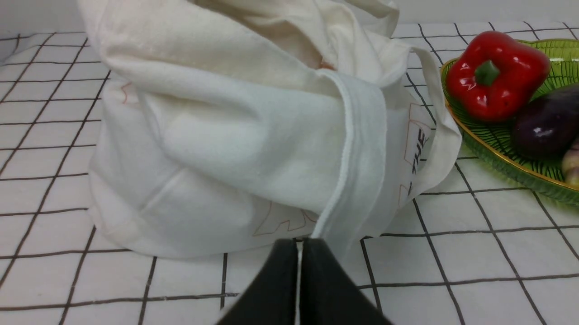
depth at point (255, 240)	24.5 centimetres
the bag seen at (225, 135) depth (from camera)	17.3 centimetres
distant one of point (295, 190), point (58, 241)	point (58, 241)
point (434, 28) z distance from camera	55.2 centimetres
